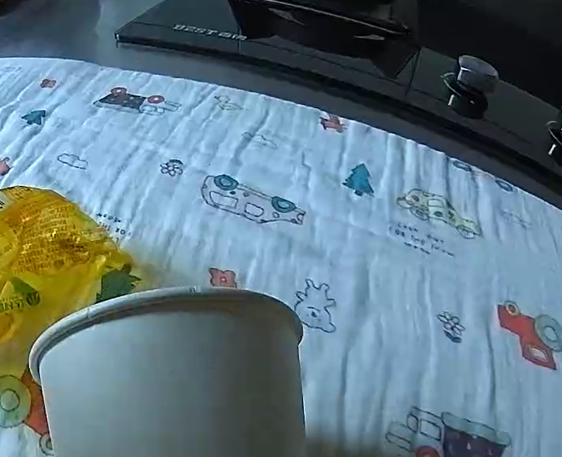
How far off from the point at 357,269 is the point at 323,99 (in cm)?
17.9

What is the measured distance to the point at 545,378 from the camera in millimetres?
206

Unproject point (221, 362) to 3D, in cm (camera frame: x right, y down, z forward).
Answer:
(-1.2, 2.7, 9.7)

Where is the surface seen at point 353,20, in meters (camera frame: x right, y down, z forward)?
(0.085, -0.228, 0.493)

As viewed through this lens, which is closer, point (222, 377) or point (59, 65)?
point (222, 377)

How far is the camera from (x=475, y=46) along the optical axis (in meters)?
0.537

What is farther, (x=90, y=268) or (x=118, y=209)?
(x=118, y=209)

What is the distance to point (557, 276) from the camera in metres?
0.257

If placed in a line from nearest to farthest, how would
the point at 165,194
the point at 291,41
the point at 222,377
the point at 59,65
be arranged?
the point at 222,377 < the point at 165,194 < the point at 59,65 < the point at 291,41

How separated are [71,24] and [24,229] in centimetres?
37.9

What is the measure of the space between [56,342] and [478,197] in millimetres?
264

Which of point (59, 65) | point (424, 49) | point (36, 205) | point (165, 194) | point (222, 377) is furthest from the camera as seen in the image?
point (424, 49)

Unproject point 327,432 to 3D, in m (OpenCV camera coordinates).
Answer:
(0.020, 0.075, 0.171)

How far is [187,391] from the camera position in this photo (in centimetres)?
9.1

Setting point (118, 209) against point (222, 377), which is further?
point (118, 209)

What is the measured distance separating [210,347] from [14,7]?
0.598 metres

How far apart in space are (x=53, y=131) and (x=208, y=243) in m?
0.141

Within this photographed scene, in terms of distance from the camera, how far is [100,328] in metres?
0.096

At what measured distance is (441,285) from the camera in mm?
234

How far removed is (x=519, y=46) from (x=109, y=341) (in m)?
0.694

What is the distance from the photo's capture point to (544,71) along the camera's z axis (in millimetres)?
548

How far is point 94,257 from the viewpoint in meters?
0.197

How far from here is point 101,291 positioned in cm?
19.9
